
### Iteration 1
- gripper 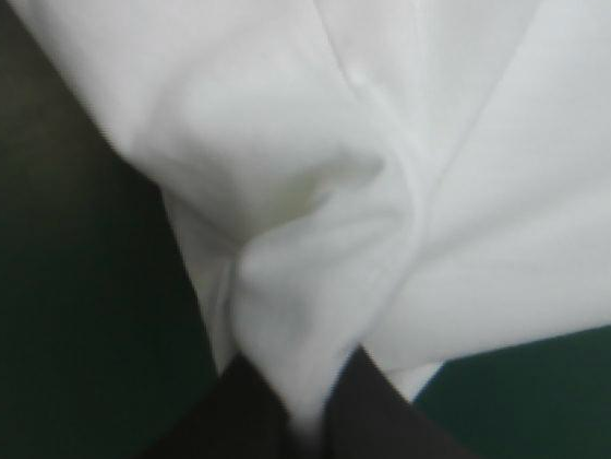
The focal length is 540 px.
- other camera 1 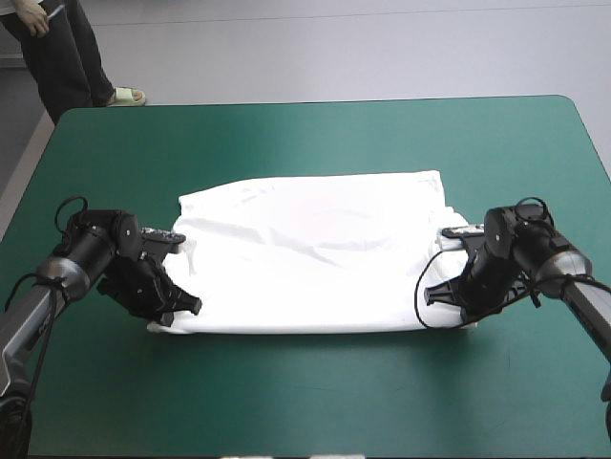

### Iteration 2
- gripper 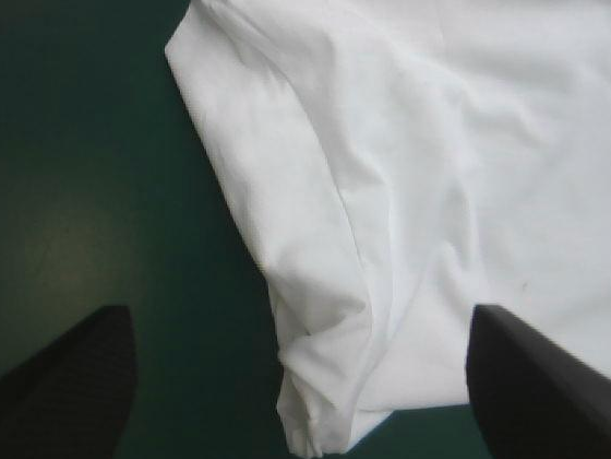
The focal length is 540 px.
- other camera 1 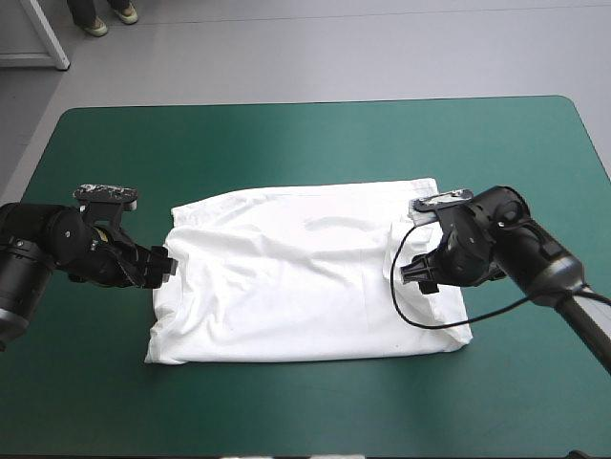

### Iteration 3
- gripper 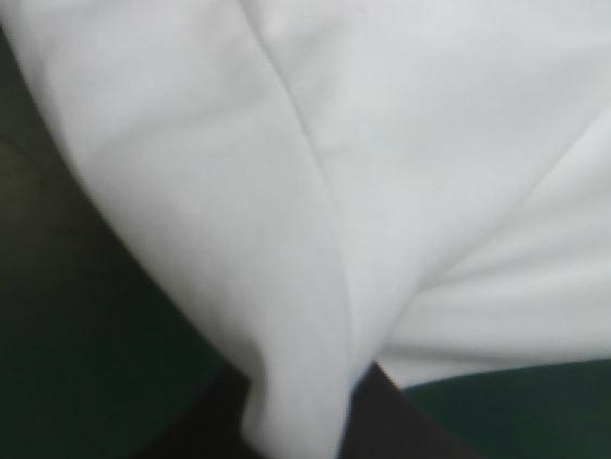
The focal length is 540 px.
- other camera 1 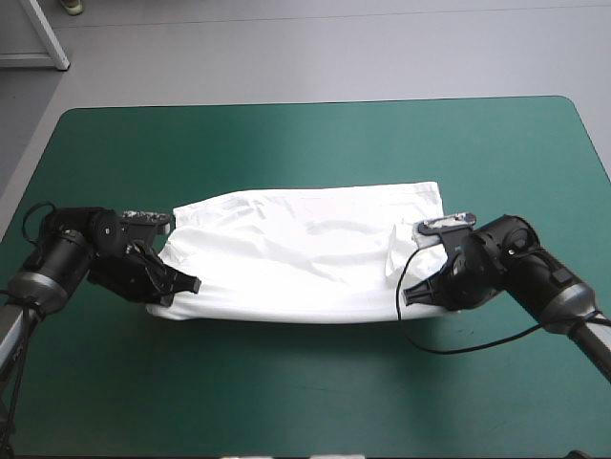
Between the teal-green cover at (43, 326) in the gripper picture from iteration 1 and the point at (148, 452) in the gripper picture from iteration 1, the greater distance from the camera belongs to the teal-green cover at (43, 326) in the gripper picture from iteration 1.
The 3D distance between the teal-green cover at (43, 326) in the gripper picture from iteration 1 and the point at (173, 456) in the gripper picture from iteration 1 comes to 4 inches.
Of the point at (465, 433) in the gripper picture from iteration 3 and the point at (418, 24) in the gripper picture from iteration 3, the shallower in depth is the point at (418, 24) in the gripper picture from iteration 3.
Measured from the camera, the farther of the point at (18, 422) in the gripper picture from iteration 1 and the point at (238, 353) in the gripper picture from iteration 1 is the point at (18, 422) in the gripper picture from iteration 1.
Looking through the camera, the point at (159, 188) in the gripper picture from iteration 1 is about 6 inches away.
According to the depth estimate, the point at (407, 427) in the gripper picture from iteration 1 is 3 inches from the camera.
